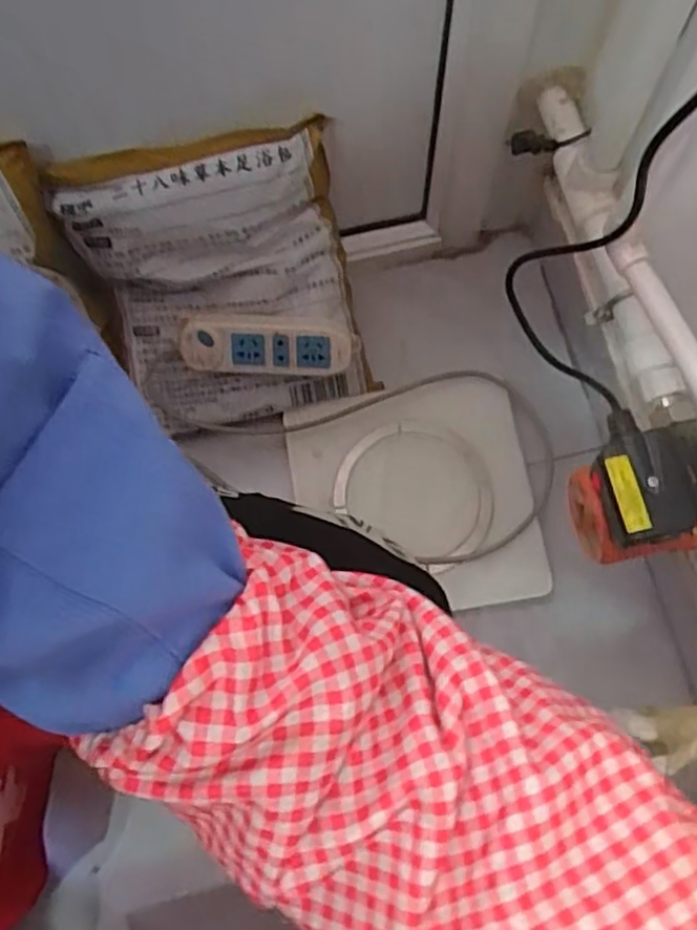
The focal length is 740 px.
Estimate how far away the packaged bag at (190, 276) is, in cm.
77.3
